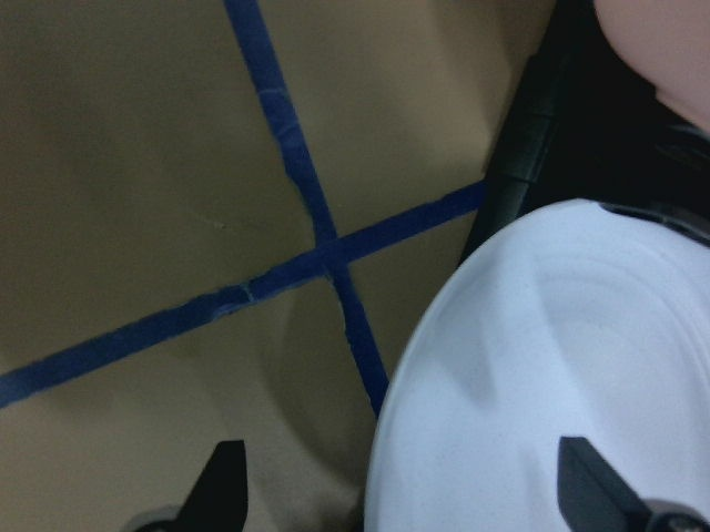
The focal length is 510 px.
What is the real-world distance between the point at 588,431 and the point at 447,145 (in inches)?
5.11

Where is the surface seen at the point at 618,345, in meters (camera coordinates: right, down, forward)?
(0.106, 0.033, 0.211)

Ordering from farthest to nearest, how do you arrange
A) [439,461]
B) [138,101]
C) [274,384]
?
[274,384], [138,101], [439,461]

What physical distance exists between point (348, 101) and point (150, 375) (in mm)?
114

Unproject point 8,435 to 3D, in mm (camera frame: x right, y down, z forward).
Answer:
(-108, 52, 157)

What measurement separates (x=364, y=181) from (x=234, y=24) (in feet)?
0.214

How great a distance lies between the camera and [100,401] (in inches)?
6.48

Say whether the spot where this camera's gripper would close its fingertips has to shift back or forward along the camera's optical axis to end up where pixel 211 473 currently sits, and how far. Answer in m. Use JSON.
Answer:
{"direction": "back", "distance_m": 0.035}

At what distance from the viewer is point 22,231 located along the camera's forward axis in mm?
151

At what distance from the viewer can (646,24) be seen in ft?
0.537

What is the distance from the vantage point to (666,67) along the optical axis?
168mm

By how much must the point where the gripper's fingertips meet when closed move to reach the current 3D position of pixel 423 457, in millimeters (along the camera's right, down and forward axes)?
(11, 10, 22)

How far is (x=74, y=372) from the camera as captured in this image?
16.1 centimetres

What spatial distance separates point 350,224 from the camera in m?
0.184

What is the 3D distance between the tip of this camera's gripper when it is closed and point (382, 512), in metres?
0.028

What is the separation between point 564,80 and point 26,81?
7.14 inches

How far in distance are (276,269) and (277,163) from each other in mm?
36

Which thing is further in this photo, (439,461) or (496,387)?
(496,387)

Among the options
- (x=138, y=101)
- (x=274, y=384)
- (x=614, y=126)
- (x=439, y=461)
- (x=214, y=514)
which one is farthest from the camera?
(x=614, y=126)

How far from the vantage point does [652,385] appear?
21.9cm

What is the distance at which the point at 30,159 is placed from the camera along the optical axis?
149 mm

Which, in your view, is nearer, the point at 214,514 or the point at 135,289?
the point at 214,514

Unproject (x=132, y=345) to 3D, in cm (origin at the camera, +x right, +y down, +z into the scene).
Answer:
(-7.3, 2.6, 16.5)

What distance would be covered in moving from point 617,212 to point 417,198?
0.075m

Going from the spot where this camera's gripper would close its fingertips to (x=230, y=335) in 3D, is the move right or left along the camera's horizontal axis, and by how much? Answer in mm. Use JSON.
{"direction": "left", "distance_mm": 56}

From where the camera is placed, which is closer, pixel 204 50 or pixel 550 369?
pixel 204 50

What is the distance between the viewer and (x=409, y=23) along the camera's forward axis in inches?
7.09
